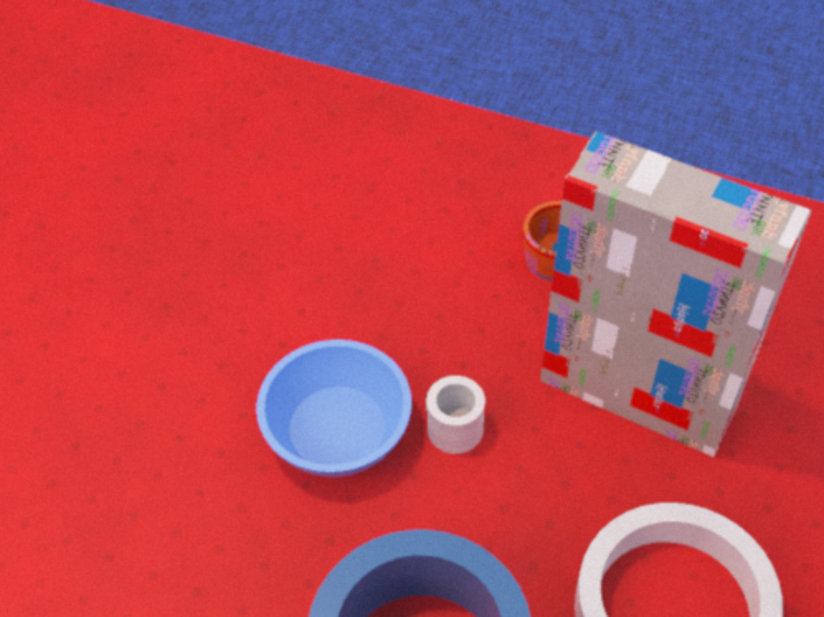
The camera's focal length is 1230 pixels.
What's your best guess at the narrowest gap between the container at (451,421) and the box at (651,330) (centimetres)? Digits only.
4.2
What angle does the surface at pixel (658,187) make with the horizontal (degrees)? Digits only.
0
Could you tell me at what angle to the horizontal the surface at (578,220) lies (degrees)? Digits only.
90
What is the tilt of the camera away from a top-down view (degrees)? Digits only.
36
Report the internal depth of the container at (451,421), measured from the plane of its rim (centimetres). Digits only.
2.3
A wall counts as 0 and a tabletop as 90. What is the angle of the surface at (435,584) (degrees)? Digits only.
0
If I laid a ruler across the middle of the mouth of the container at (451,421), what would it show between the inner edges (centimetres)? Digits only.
2.1
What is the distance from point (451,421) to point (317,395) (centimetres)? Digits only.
8.5
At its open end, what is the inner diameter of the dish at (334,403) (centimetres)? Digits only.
7.3
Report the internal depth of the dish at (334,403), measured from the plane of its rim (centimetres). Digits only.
2.5
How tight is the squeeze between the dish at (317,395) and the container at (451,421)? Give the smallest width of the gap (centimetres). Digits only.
0.8
